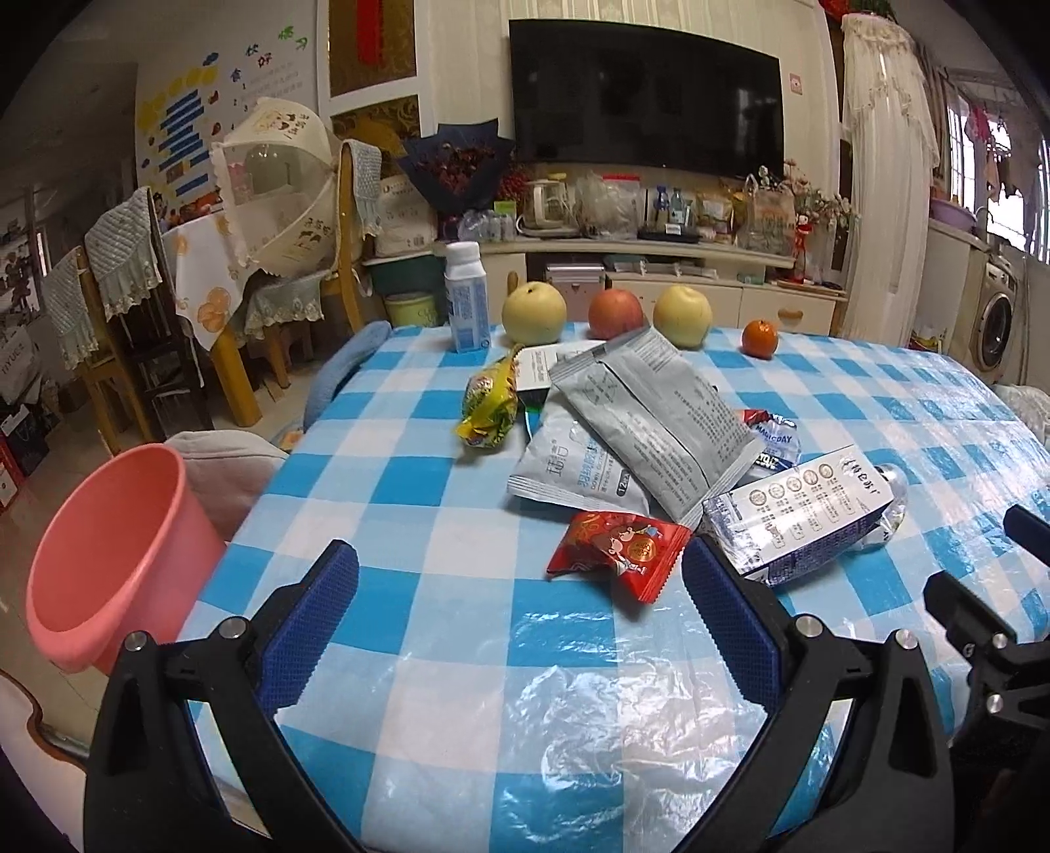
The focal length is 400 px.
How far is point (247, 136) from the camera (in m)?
0.771
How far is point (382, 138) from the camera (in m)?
1.348
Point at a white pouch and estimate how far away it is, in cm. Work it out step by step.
Pixel: (568, 470)
Edge pixels: (529, 442), (648, 500)
Size in the image = sqrt((648 - 529)**2 + (500 - 442)**2) = 132 px
Actual size ~ 8.9 cm
Depth = focal length * actual size / size in the image = 400 * 8.9 / 132 = 27.0 cm
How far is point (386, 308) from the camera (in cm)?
159.6
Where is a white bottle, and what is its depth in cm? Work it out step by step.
Pixel: (466, 306)
Edge pixels: (446, 298), (487, 294)
Size in the image = sqrt((487 - 446)**2 + (298 - 294)**2) = 41 px
Actual size ~ 4.9 cm
Depth = focal length * actual size / size in the image = 400 * 4.9 / 41 = 47.8 cm
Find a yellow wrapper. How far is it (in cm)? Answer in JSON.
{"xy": [489, 407], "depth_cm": 29.8}
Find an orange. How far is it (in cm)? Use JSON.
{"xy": [760, 338], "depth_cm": 45.1}
